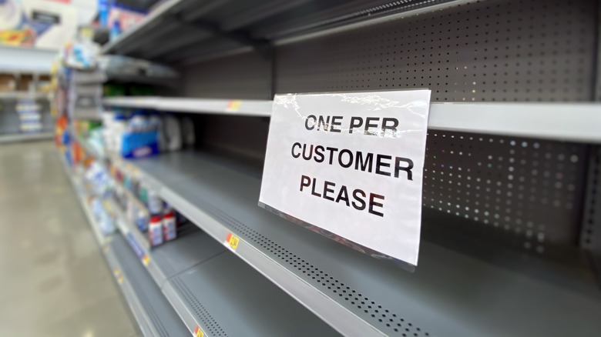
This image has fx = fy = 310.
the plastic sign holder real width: 11.0 in
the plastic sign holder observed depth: 18.6 in
